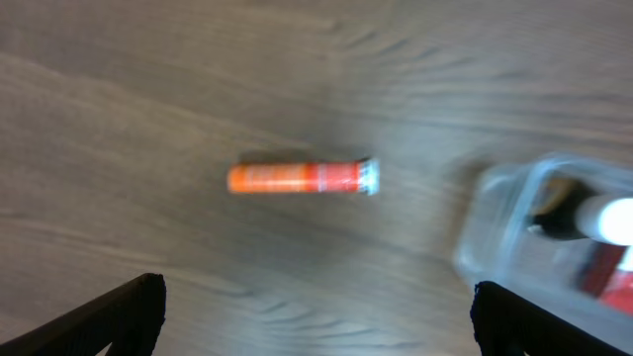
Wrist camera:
Along the viewing direction, how far away is the white cap at column 605, row 212?
A. 12 cm B. 19 cm
Answer: B
If the gripper were to line up with the container at column 506, row 255, would it shift left or right?
A. right B. left
Answer: A
Relative to my fingertips, how far to the side is the white cap at column 605, row 212?
A. left 18 cm B. right 18 cm
Answer: B
In the approach direction, what's the distance between the fingertips and the container at column 506, row 255?
A. 8 cm B. 18 cm
Answer: B
